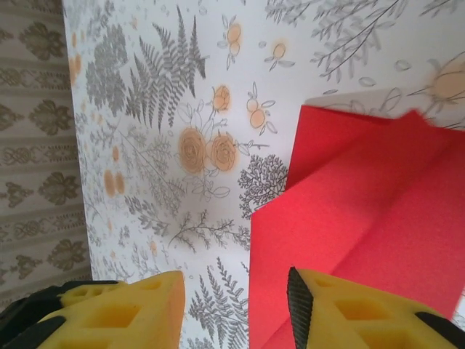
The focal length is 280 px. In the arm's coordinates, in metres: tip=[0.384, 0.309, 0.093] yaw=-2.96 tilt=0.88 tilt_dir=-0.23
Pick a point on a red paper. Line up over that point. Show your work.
Red paper: at (363, 219)
Where the gripper would land: (336, 236)
Error right in the image: about 0.011 m
Error up in the image: about 0.009 m
Image right, in the arm's axes = (cos(yaw), sin(yaw)) = (cos(-2.96), sin(-2.96)) = (-0.984, -0.181)
Image up, in the arm's axes = (-sin(yaw), cos(yaw)) = (0.181, -0.984)
Move = error right * image right + error up * image up = 0.011 * (-0.984, -0.181) + 0.009 * (0.181, -0.984) = (-0.009, -0.011) m
Goal = tip + move = (0.384, 0.309) + (-0.009, -0.011) = (0.375, 0.298) m
Length of the move = sqrt((-0.009)^2 + (-0.011)^2) = 0.014 m
Lined up before moving (within 0.02 m)? 0.014 < 0.02, so yes
